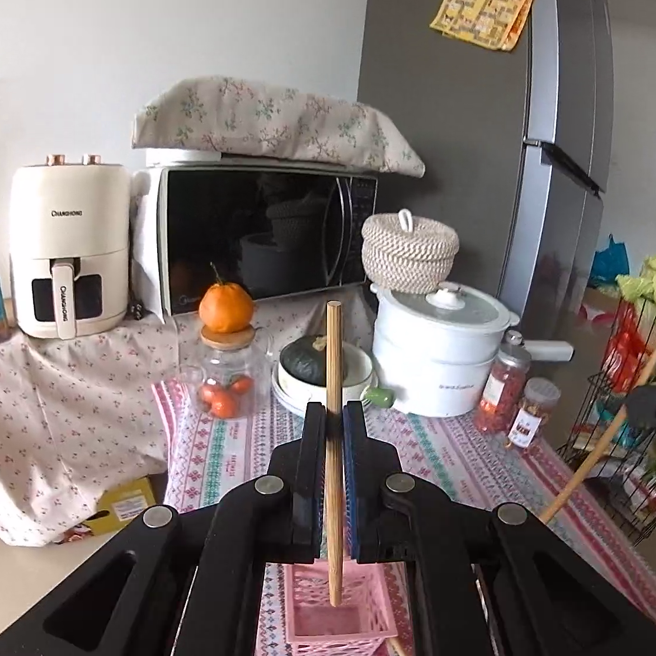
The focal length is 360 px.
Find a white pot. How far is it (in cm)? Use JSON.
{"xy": [435, 344], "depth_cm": 52.7}
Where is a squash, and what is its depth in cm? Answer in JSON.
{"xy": [302, 358], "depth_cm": 54.9}
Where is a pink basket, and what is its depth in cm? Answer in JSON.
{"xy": [331, 630], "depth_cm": 25.0}
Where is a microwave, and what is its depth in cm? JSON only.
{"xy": [275, 227], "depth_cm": 64.9}
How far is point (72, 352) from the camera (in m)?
0.502
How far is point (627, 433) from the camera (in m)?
0.485
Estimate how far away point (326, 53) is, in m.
0.886
